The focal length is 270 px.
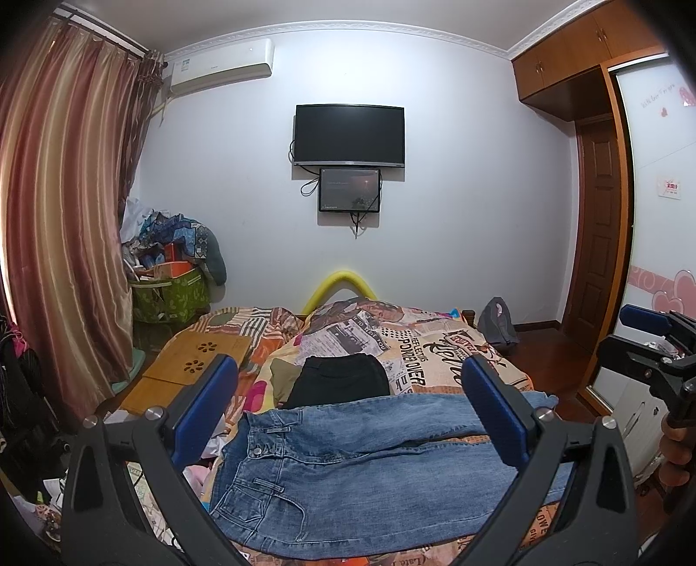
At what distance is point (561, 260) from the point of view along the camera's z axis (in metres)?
1.931

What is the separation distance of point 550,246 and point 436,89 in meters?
1.643

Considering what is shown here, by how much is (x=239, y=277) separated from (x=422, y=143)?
1.640 meters

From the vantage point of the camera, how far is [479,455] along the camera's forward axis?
0.352 meters

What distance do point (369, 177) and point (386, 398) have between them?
1.434 metres

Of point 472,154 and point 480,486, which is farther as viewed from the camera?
point 472,154

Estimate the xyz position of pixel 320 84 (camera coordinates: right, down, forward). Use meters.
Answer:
(-0.207, -1.402, 1.523)

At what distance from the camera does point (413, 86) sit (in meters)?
1.541

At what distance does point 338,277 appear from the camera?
6.105 feet

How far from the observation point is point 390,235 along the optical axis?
72.19 inches

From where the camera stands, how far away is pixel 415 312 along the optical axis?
1.167 meters

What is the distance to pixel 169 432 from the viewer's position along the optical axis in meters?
0.061

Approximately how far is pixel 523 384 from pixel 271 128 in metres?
2.000

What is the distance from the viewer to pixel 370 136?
1.587 metres

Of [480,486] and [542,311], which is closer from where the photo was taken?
[480,486]

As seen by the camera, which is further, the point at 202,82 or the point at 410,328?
the point at 202,82

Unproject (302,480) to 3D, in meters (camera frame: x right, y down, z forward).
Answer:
(-0.081, 0.342, 0.362)

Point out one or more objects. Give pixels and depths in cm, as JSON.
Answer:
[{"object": "smaller lit screen", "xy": [349, 190], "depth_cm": 167.1}, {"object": "bed", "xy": [435, 348], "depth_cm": 84.8}, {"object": "blue jeans", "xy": [348, 470], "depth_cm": 37.1}, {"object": "dark television", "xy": [349, 135], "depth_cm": 158.2}, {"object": "folded black garment", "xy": [344, 379], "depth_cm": 65.8}]
